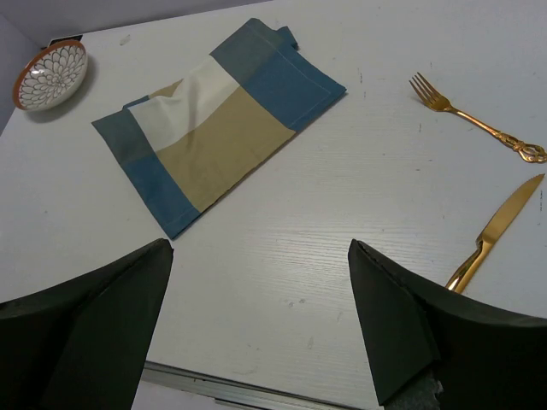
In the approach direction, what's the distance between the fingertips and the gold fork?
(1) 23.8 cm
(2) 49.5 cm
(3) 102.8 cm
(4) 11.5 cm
1
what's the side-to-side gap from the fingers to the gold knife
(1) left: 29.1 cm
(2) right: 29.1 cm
2
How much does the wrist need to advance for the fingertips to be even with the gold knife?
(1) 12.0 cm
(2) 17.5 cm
2
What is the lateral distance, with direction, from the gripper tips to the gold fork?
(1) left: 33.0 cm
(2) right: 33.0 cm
2
